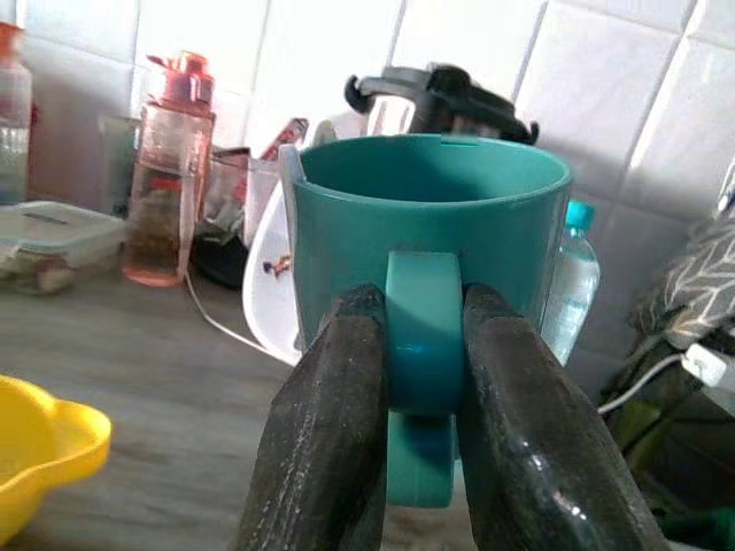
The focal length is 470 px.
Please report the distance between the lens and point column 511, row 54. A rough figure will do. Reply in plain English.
About 65 cm.

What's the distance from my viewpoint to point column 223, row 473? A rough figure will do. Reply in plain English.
It's about 29 cm away.

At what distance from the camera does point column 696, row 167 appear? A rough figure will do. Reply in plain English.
It's 67 cm away.

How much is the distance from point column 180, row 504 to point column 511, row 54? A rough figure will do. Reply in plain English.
Somewhere around 66 cm.

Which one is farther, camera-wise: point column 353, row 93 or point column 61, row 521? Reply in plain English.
It would be point column 353, row 93.

